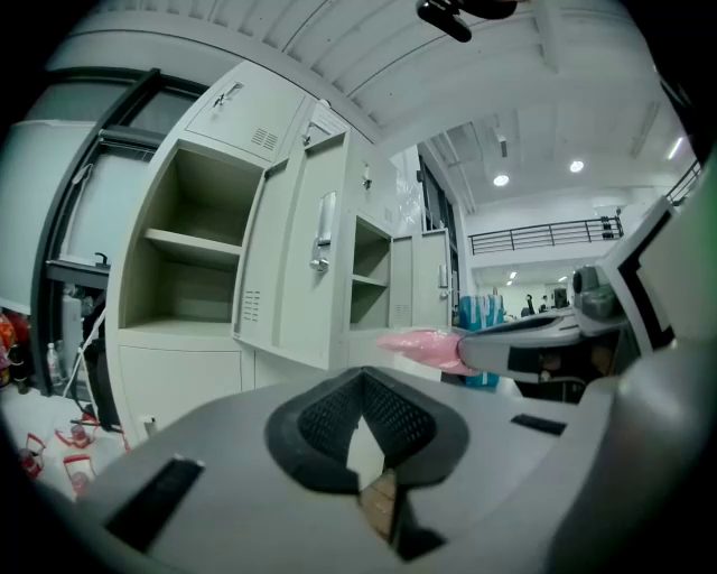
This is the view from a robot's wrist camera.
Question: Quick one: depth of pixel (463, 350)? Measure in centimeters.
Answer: 13.0 cm

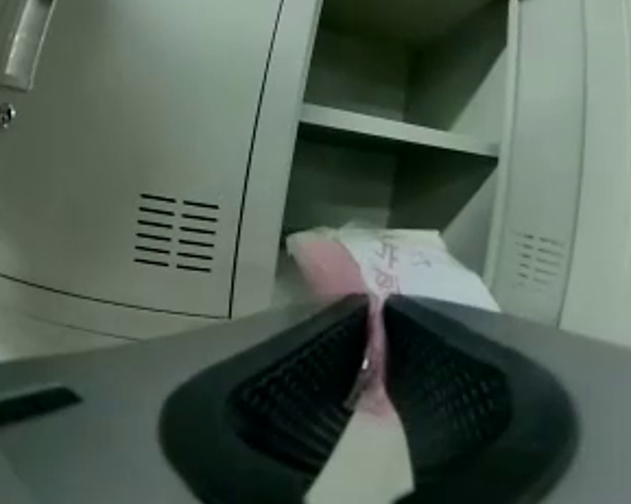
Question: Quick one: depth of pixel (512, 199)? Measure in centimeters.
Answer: 33.0 cm

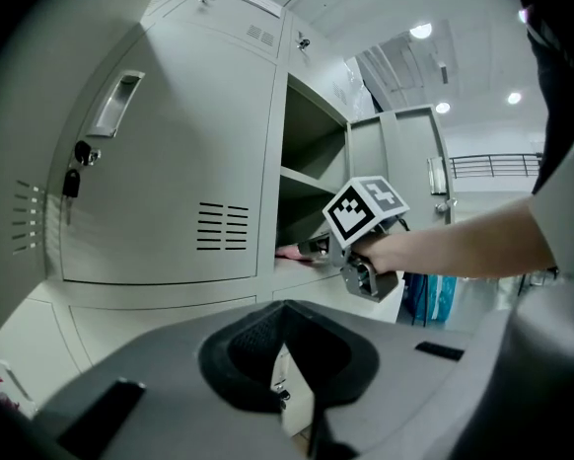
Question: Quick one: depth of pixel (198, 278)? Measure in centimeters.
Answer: 16.4 cm

